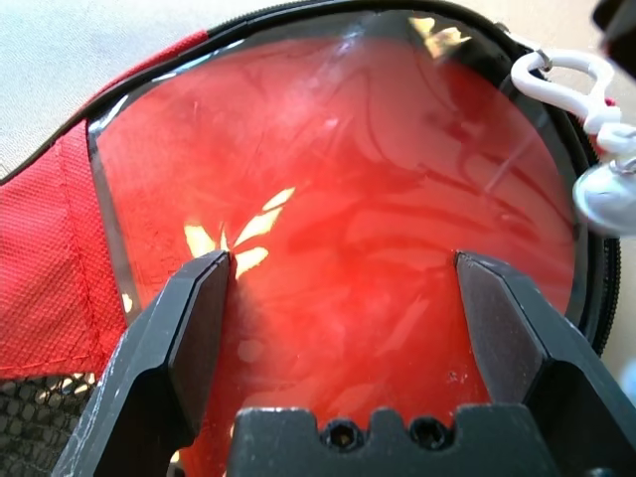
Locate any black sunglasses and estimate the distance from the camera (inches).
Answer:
Not in this picture
